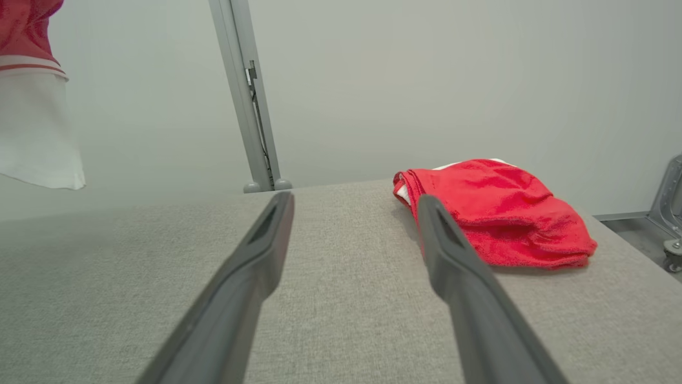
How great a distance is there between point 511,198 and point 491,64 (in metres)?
0.439

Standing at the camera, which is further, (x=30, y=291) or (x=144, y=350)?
(x=30, y=291)

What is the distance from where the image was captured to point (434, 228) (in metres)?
0.091

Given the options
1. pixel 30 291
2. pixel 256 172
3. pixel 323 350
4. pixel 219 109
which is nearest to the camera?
pixel 323 350

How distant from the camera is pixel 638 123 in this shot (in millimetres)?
668

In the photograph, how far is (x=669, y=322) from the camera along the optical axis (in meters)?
0.204

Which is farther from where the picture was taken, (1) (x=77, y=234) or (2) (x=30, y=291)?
(1) (x=77, y=234)

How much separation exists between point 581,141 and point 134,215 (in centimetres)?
87.2

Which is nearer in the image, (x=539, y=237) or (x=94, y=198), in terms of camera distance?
(x=539, y=237)

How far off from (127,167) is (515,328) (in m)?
0.809

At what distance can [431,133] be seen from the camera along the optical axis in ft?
2.218

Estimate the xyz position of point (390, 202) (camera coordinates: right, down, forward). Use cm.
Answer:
(5.9, 1.2, 37.1)

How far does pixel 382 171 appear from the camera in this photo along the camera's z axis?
0.719 metres

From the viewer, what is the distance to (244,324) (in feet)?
0.225

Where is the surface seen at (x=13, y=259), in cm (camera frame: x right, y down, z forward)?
(-34.4, 7.1, 33.7)

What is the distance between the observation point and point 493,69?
61.3 centimetres

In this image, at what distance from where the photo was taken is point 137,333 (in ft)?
0.771

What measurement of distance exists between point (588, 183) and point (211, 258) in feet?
2.822

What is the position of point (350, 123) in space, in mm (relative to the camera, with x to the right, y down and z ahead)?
(21, -145, 662)

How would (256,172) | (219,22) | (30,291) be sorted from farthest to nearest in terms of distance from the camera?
(256,172) > (219,22) > (30,291)

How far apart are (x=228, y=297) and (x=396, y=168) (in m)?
0.668

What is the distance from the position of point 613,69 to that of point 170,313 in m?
0.861

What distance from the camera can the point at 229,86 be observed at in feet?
2.046
